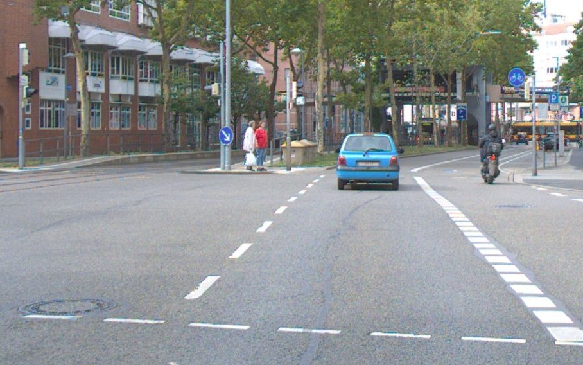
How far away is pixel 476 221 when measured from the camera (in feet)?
53.3

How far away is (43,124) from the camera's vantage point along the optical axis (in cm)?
7547

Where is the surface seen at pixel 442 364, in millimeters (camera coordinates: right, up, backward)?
(984, -1131, -6756)

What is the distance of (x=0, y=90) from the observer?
6980 centimetres

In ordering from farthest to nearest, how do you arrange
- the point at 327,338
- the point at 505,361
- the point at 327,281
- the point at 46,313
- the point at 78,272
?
the point at 78,272 → the point at 327,281 → the point at 46,313 → the point at 327,338 → the point at 505,361

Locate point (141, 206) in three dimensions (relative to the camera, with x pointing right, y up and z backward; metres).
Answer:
(-2.73, -0.41, -19.45)

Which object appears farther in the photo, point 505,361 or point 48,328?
point 48,328

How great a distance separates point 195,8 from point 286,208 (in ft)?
160

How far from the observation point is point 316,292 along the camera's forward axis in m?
9.53

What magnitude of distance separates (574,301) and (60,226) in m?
9.07

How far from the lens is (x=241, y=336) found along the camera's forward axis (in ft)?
25.2

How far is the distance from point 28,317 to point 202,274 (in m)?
2.54

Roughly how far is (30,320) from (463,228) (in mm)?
8332

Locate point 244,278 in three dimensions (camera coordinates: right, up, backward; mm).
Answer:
(-458, -903, -10452)

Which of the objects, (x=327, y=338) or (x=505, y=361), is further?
(x=327, y=338)

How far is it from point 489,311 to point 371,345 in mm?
1614

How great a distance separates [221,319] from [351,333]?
1.15 meters

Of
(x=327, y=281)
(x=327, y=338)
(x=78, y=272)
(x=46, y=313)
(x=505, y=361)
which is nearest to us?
(x=505, y=361)

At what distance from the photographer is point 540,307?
8633 millimetres

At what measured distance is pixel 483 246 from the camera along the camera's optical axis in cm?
1282

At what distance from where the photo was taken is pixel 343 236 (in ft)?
47.2

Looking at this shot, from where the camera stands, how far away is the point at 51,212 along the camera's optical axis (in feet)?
60.1
